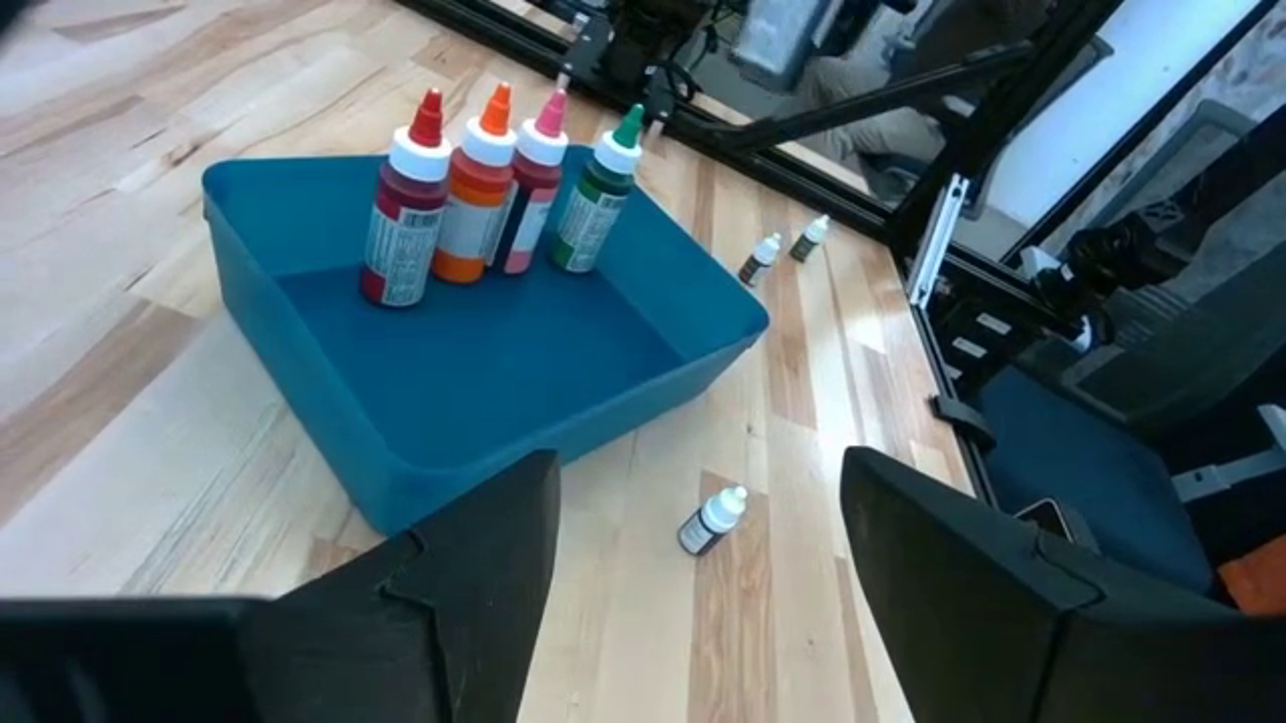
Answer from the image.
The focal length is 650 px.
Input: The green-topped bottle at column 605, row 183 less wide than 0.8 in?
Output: No.
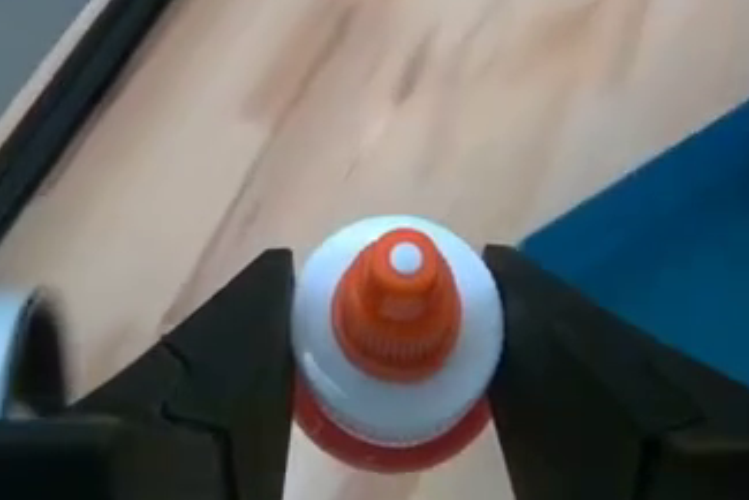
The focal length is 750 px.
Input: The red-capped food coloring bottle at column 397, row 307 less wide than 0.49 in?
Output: No.
